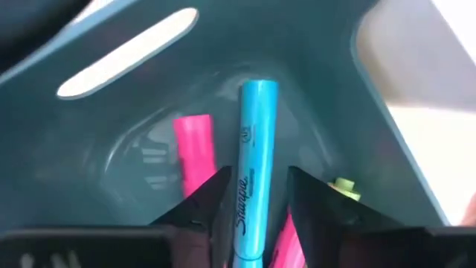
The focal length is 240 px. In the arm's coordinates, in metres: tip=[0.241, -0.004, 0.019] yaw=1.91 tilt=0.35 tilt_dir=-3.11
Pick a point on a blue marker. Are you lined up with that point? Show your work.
Blue marker: at (253, 171)
Spot straight below the gripper: (255, 171)
Gap right in the image ≈ -0.001 m
Gap up in the image ≈ 0.000 m
Image right, in the arm's axes = (cos(yaw), sin(yaw)) = (cos(1.91), sin(1.91)) = (-0.333, 0.943)
Image up, in the arm's axes = (-sin(yaw), cos(yaw)) = (-0.943, -0.333)
Move = gap right × image right + gap up × image up = -0.001 × (-0.333, 0.943) + 0.000 × (-0.943, -0.333) = (0.000, -0.001) m
Goal = tip + move = (0.241, -0.004) + (0.000, -0.001) = (0.241, -0.005) m
Distance to move = √(0.000² + (-0.001)²) = 0.001 m
Lined up (within 0.02 m)? 0.001 < 0.02, so yes
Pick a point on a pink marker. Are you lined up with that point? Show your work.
Pink marker: at (195, 152)
Spot straight below the gripper: (255, 171)
Gap right in the image ≈ -0.031 m
Gap up in the image ≈ 0.011 m
Image right, in the arm's axes = (cos(yaw), sin(yaw)) = (cos(1.91), sin(1.91)) = (-0.333, 0.943)
Image up, in the arm's axes = (-sin(yaw), cos(yaw)) = (-0.943, -0.333)
Move = gap right × image right + gap up × image up = -0.031 × (-0.333, 0.943) + 0.011 × (-0.943, -0.333) = (0.000, -0.033) m
Goal = tip + move = (0.241, -0.004) + (0.000, -0.033) = (0.241, -0.037) m
Distance to move = √(0.000² + (-0.033)²) = 0.033 m
Lined up (within 0.02 m)? 0.033 ≥ 0.02, so no
